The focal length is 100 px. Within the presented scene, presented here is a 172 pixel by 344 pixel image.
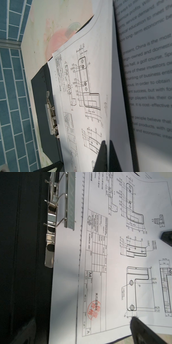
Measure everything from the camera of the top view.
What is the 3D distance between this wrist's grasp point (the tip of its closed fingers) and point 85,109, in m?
0.07

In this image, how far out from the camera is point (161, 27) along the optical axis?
0.07 meters

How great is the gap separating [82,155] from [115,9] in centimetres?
21.4

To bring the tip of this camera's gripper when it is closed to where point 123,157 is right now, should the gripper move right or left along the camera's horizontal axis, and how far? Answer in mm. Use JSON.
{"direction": "right", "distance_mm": 24}

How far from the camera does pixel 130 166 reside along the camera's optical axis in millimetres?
98

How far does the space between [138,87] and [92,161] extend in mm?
140

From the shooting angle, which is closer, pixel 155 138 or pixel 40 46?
pixel 155 138

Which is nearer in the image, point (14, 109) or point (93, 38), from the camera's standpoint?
point (93, 38)

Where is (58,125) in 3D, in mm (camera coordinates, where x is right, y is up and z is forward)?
(-66, -94, 260)

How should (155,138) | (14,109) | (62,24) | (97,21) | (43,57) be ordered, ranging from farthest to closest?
1. (14,109)
2. (43,57)
3. (62,24)
4. (97,21)
5. (155,138)

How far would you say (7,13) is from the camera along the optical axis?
44.2cm

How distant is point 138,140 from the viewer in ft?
0.29

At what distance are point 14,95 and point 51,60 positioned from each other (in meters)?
0.50

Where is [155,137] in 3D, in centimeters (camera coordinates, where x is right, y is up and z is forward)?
(6.3, -4.4, 7.6)

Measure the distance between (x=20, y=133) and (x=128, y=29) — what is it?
2.385ft

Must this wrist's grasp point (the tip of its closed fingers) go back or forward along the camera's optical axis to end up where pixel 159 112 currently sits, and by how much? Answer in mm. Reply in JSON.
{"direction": "back", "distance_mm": 19}

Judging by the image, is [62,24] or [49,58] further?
[49,58]

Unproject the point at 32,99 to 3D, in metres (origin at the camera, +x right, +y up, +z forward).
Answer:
(-0.256, -0.064, 0.543)

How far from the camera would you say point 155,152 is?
0.08 meters

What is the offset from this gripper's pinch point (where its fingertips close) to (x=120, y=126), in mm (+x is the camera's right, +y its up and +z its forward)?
(20, 10, 12)

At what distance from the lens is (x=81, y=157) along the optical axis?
18.1 cm

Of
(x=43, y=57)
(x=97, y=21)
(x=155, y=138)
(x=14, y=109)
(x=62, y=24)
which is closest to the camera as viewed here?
(x=155, y=138)

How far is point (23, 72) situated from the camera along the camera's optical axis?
0.66 m

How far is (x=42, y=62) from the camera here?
0.33 meters

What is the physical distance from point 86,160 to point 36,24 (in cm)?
37.0

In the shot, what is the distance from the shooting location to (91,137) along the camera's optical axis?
5.87 inches

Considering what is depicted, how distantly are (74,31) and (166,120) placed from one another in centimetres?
17.1
